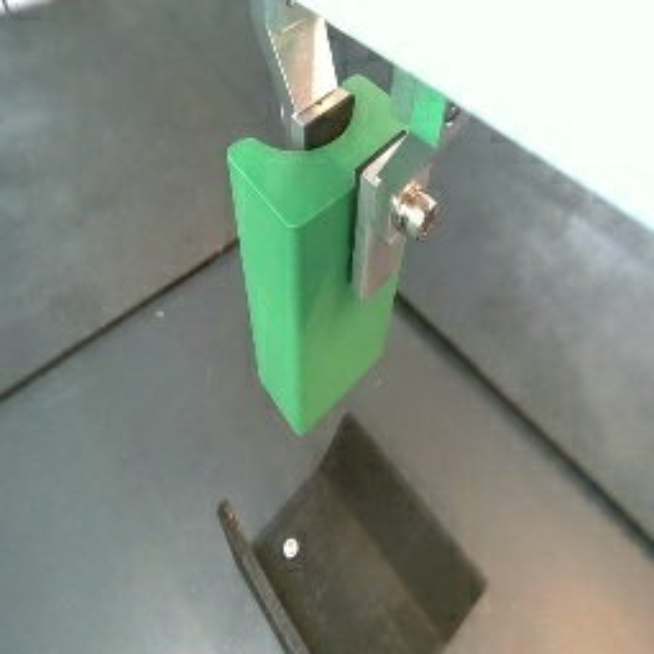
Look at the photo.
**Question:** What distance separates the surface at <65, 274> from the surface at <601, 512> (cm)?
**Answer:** 45.9 cm

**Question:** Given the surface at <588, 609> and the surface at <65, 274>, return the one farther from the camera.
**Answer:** the surface at <65, 274>

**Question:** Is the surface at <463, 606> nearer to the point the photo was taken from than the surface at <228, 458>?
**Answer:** yes

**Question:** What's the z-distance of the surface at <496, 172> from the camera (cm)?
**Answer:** 35.1 cm

